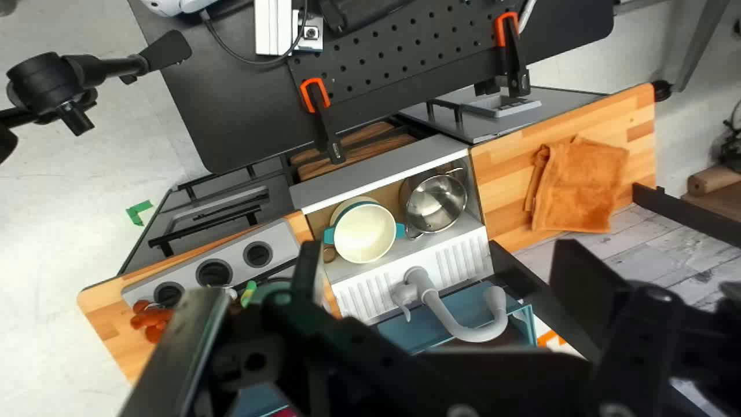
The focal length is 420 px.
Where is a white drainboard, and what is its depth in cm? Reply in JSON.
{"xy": [463, 258], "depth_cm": 84.3}
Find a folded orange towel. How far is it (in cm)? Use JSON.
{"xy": [582, 186], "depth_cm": 83.8}
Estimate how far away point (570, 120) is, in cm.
81.1
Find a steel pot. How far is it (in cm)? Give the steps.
Location: (437, 202)
Edge pixels: (402, 208), (466, 194)
Span in the image = sqrt((466 - 402)**2 + (208 - 194)**2) = 66 px
Actual span ~ 13.5 cm
Distance = focal length * actual span / span in the image = 420 * 13.5 / 66 = 85.9 cm
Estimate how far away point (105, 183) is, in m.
1.24
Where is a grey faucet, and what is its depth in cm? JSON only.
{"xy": [432, 297], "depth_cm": 77.7}
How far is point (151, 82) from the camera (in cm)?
117.1
